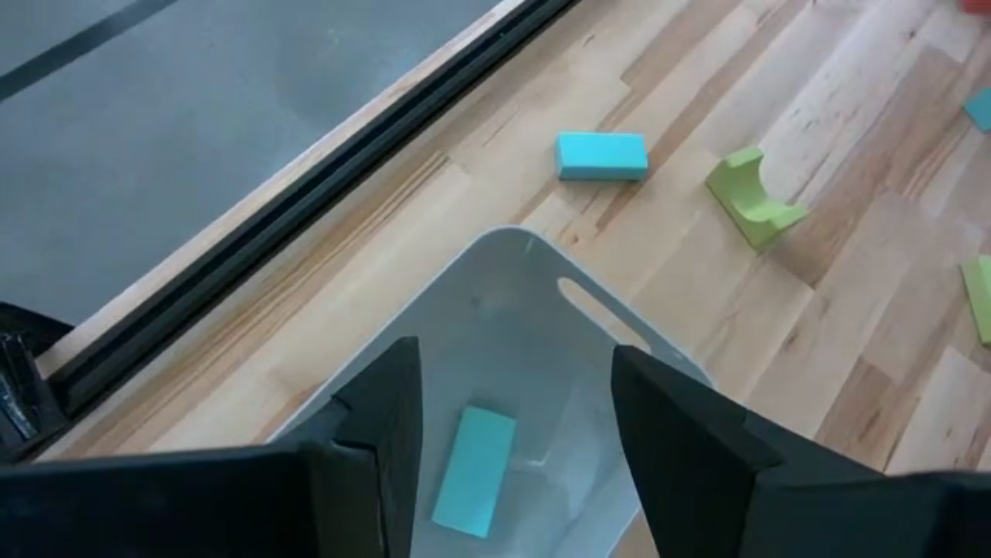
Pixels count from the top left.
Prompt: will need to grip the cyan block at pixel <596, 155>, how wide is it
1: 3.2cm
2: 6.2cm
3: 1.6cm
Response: 1

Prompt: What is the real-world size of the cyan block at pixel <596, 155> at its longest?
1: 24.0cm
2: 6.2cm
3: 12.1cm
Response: 2

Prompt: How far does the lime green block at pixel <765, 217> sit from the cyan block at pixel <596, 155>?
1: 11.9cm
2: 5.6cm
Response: 1

